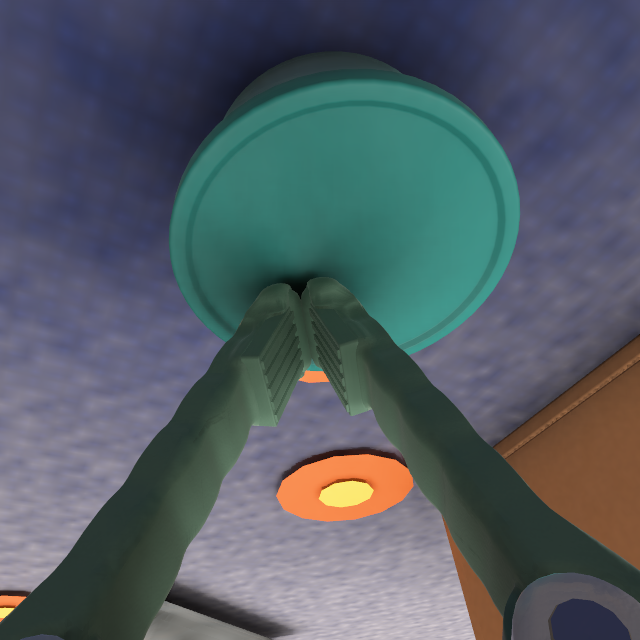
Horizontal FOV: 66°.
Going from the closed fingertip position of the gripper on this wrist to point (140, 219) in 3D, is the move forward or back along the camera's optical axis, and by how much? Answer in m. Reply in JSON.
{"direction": "forward", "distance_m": 0.037}

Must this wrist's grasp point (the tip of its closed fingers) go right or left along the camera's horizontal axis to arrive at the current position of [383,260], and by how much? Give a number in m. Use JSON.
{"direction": "right", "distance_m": 0.026}

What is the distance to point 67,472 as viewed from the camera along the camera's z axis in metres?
0.348

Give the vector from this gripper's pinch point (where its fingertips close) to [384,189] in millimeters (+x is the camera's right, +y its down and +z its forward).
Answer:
(24, -39, -28)

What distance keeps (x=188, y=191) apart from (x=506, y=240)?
10.2 centimetres

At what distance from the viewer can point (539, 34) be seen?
0.582ft

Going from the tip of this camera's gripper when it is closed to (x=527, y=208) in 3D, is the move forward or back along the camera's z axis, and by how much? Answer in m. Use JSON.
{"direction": "forward", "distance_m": 0.052}

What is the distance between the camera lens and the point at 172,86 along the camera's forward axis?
178mm

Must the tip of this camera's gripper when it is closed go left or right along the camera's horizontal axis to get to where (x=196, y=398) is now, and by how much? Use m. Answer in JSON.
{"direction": "left", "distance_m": 0.026}

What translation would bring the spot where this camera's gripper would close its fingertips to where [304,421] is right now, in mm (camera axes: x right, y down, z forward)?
(-6, 68, 155)

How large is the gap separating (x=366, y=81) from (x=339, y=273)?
6.3cm

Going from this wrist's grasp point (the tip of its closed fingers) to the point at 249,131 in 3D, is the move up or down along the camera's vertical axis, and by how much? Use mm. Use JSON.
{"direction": "up", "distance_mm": 50}

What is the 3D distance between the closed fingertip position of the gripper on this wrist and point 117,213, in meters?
0.099

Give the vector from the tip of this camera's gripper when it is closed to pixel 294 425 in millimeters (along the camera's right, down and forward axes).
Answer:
(-12, 71, 157)

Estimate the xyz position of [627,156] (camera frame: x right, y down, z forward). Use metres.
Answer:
(0.133, -0.071, 0.215)

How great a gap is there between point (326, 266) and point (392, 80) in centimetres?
6.1

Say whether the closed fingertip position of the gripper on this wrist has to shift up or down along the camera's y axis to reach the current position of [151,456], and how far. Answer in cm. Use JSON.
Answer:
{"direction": "down", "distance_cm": 3.0}

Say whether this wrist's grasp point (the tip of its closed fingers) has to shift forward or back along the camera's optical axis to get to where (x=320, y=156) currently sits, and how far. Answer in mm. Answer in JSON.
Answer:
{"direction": "back", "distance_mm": 37}

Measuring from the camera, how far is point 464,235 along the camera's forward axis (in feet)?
0.536

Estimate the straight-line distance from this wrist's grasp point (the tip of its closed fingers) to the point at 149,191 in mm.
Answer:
89
